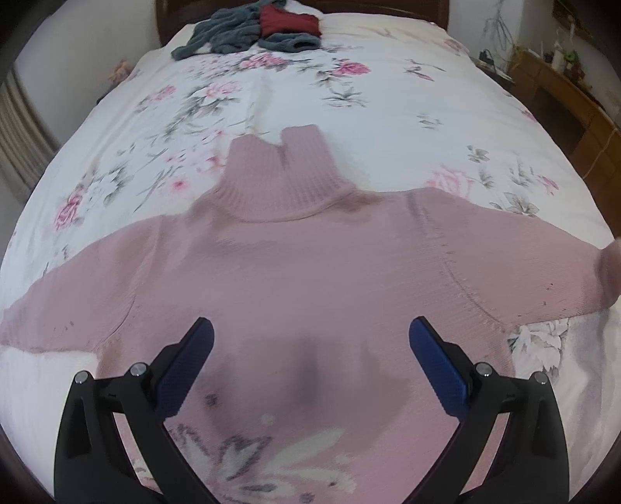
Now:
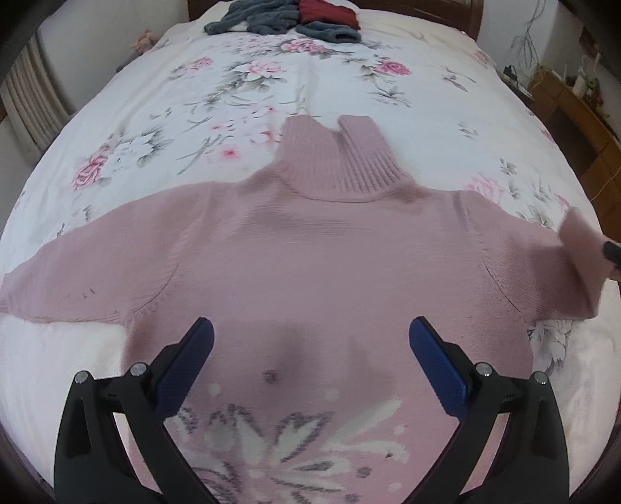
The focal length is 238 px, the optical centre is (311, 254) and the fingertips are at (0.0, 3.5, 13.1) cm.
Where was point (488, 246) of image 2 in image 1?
[453, 248]
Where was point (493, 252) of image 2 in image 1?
[459, 255]
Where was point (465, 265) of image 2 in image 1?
[425, 274]
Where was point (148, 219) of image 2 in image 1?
[111, 255]
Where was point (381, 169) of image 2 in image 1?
[319, 180]
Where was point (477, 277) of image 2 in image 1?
[440, 285]
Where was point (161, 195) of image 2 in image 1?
[121, 232]
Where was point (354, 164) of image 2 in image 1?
[293, 179]
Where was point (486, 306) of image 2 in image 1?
[452, 318]
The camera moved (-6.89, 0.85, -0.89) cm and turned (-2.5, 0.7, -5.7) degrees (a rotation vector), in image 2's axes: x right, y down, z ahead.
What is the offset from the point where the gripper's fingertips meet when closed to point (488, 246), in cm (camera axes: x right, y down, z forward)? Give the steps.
Same point in image 1: (453, 248)
Lens distortion: too large to triangulate
Estimated depth ≈ 23.3 cm
Right of the camera ≈ 21.7 cm
Down from the camera ≈ -1.0 cm
Offset = (right, down, depth) - fingertips = (21.7, -1.0, 23.3) - (0.0, 3.5, 13.1) = (21.7, -4.5, 10.2) cm
Is that point where the fingertips would close? no
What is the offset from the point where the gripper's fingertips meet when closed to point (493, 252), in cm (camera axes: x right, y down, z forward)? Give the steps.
Same point in image 1: (459, 255)
Lens distortion: too large to triangulate
Estimated depth ≈ 22.9 cm
Right of the camera ≈ 22.2 cm
Down from the camera ≈ -0.2 cm
Offset = (right, down, depth) - fingertips = (22.2, -0.2, 22.9) - (0.0, 3.5, 13.1) = (22.2, -3.7, 9.8) cm
Is that point where the fingertips would close? no
